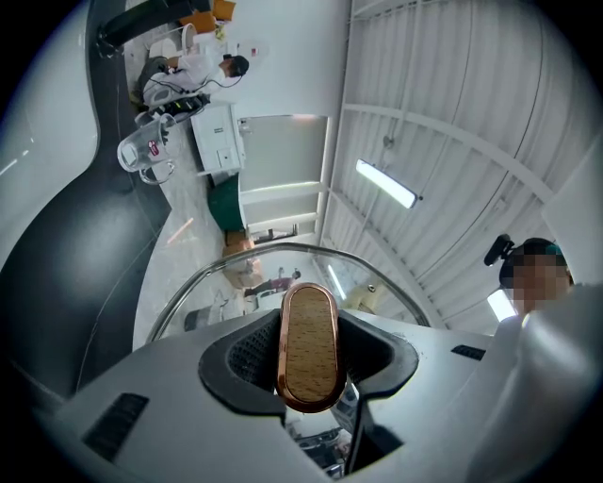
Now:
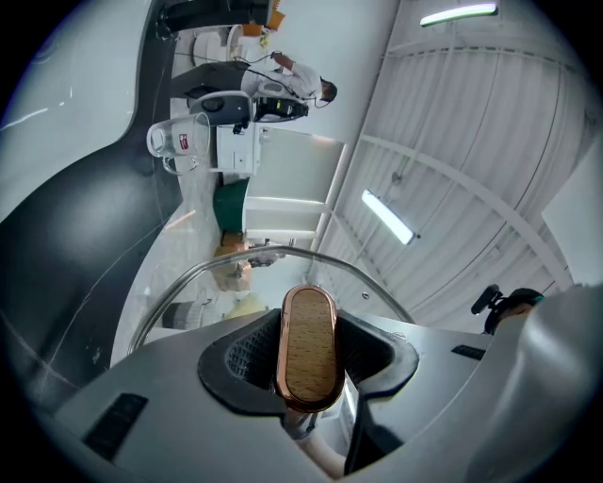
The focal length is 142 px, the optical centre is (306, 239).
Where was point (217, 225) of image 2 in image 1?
[217, 227]
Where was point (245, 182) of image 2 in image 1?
[235, 178]
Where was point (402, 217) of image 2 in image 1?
[401, 181]
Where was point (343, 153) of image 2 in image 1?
[328, 127]
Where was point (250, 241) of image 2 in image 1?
[254, 236]
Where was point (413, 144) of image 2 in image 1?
[399, 105]
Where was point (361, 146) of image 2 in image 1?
[345, 116]
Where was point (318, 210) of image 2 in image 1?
[315, 190]
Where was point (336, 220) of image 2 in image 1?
[335, 196]
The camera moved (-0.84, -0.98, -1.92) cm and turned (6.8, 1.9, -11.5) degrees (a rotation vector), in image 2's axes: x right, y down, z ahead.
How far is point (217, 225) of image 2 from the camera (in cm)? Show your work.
Match in image 1: (217, 227)
Lens distortion: too large to triangulate
Estimated depth ≈ 261.8 cm
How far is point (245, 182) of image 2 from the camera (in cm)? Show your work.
Match in image 1: (235, 178)
Lens distortion: too large to triangulate
Estimated depth ≈ 233.0 cm
